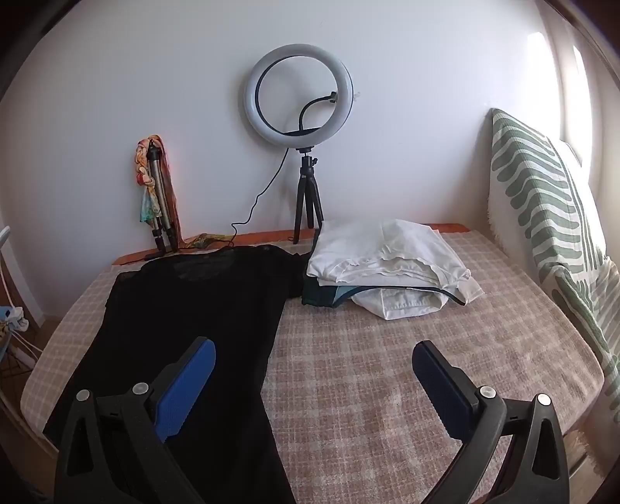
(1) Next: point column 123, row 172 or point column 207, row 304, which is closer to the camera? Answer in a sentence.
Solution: Point column 123, row 172 and point column 207, row 304 differ in depth, and the closer of them is point column 207, row 304.
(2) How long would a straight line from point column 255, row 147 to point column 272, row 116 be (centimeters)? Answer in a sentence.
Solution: The real-world distance between point column 255, row 147 and point column 272, row 116 is approximately 8.9 centimetres.
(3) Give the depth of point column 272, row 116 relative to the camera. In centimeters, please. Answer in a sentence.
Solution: The camera sees point column 272, row 116 at a depth of 48.9 centimetres.
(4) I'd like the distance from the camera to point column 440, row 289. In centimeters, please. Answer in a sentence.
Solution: The distance from the camera to point column 440, row 289 comes out to 34.7 centimetres.
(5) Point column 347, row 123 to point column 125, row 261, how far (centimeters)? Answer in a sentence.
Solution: The Euclidean distance from point column 347, row 123 to point column 125, row 261 measures 75.8 centimetres.
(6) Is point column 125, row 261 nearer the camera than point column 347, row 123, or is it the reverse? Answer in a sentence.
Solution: Point column 125, row 261 and point column 347, row 123 differ in depth, and the closer of them is point column 347, row 123.
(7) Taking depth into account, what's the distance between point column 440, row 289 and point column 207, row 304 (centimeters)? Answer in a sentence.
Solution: Measured in 3D, the distance from point column 440, row 289 to point column 207, row 304 is 38.6 centimetres.
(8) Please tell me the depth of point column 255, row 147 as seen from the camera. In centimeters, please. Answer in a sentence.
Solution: The depth at point column 255, row 147 is 52.9 centimetres.
